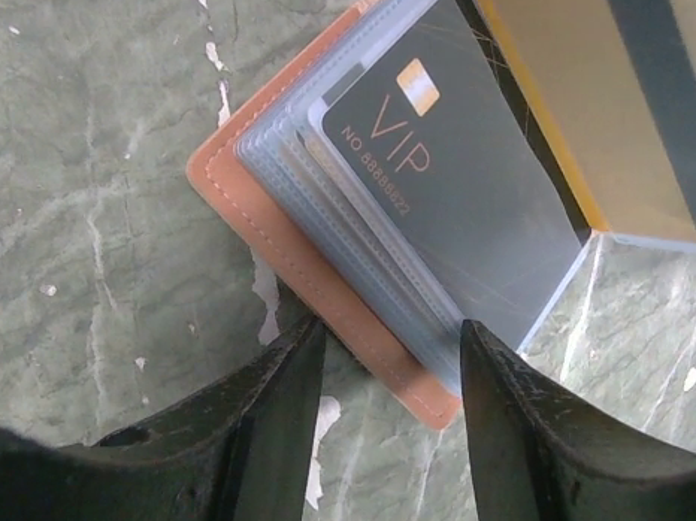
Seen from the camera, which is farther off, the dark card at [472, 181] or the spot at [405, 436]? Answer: the spot at [405, 436]
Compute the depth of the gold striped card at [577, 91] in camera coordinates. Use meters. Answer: 0.140 meters
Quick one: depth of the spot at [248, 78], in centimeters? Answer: 13.5 centimeters
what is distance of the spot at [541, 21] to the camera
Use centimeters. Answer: 13.3 centimeters
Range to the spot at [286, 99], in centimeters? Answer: 12.6 centimeters
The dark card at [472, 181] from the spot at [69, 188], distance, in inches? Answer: 3.6 inches
